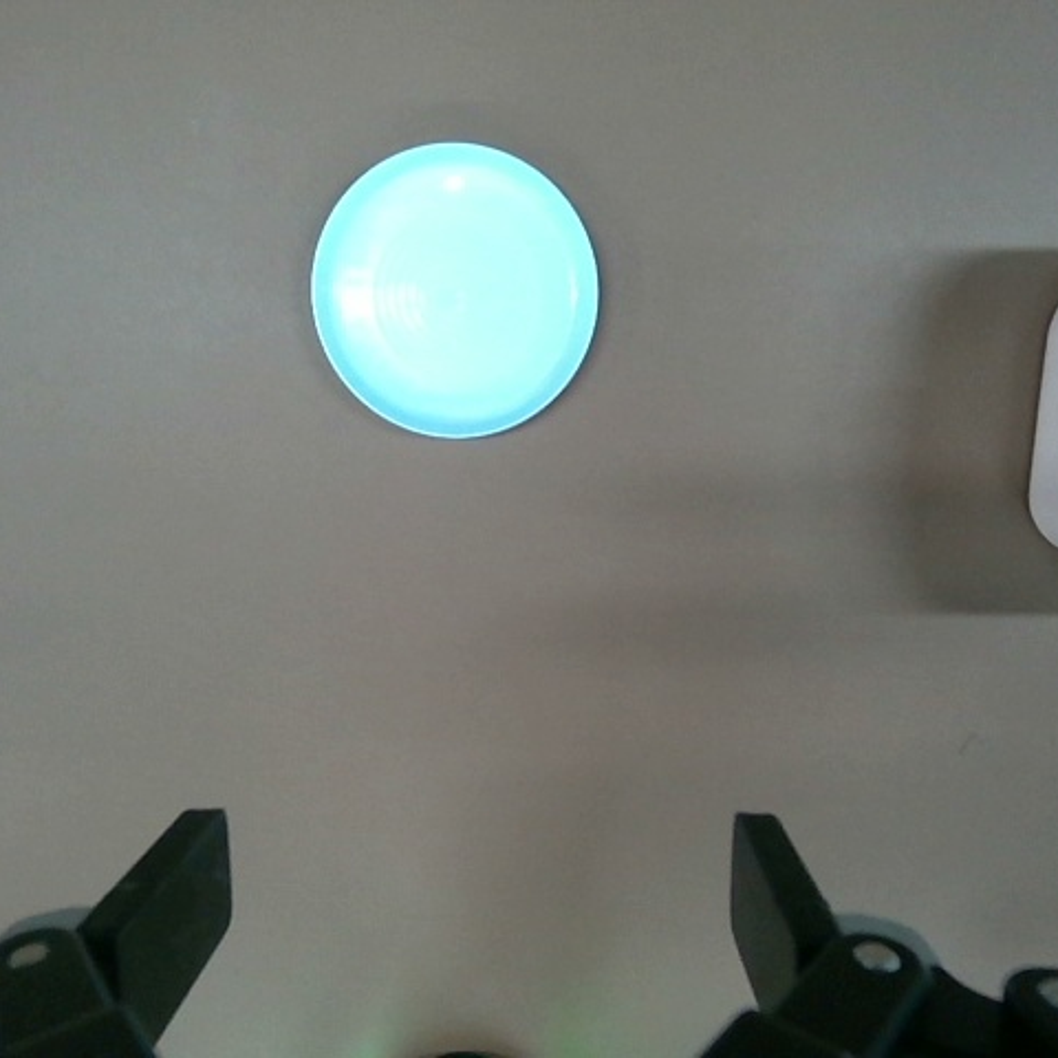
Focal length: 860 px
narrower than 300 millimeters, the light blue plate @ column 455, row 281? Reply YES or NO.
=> YES
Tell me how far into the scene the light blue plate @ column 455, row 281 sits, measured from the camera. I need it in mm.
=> 562
